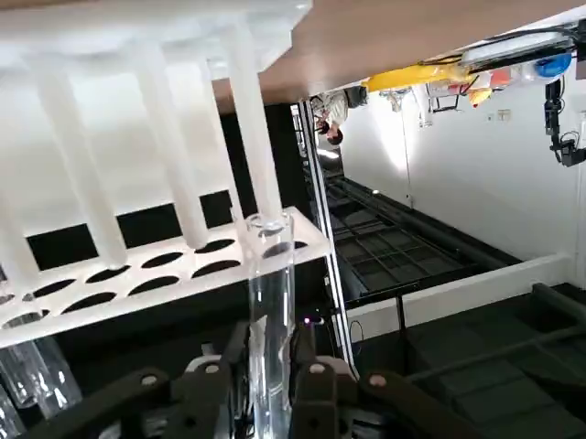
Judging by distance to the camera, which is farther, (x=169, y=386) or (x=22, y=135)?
(x=22, y=135)

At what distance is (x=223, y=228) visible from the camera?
8.15 inches

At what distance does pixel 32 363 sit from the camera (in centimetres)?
24.3

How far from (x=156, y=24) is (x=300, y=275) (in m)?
1.375

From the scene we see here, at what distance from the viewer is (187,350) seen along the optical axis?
146.1 cm

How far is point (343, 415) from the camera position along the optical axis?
0.080 meters

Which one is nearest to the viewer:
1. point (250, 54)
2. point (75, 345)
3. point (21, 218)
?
point (250, 54)

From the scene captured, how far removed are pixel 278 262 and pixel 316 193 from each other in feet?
4.022

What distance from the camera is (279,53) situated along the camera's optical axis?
152 mm

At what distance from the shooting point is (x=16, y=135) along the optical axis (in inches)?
5.36

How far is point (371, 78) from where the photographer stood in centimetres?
71.0

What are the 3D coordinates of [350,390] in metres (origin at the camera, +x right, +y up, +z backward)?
(0.016, -0.048, -0.102)

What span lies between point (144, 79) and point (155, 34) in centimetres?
1.5

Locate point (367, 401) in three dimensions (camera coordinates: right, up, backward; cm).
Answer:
(2.0, -4.9, -9.8)

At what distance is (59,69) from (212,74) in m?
0.084

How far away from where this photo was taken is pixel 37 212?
150 mm

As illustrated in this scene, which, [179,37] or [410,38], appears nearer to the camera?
[179,37]
